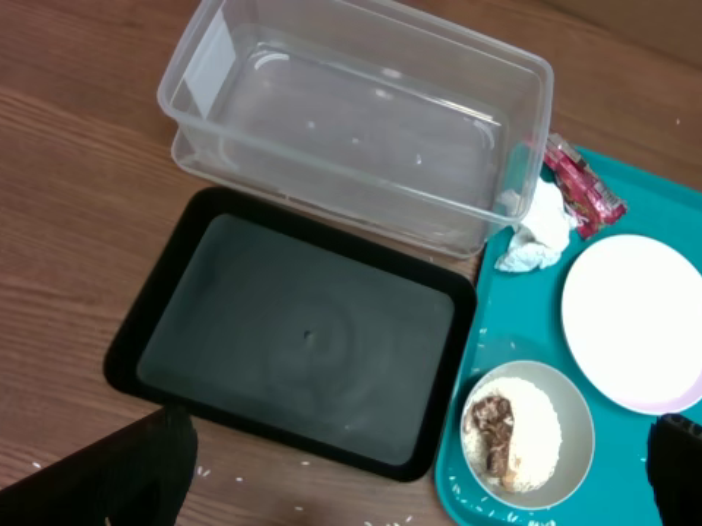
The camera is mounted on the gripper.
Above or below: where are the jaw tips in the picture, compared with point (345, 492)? above
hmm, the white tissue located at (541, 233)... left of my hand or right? right
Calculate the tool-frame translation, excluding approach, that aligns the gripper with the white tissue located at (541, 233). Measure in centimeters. right 11.8 cm, down 10.9 cm
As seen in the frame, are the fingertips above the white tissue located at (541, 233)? no
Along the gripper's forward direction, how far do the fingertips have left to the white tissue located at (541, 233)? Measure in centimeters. 37.2 cm
